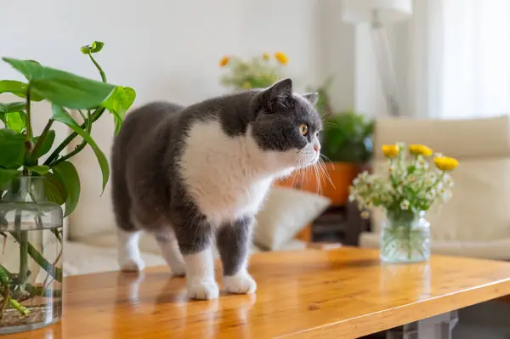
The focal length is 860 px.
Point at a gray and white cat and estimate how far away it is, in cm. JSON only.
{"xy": [207, 177], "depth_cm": 126.3}
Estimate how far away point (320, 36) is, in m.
3.072
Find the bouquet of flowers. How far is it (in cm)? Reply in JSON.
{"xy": [405, 198], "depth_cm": 157.8}
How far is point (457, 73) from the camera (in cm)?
263.9
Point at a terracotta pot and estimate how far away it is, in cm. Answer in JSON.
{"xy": [324, 183], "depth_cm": 261.5}
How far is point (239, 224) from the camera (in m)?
1.333
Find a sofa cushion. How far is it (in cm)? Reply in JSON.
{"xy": [286, 216], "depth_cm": 212.6}
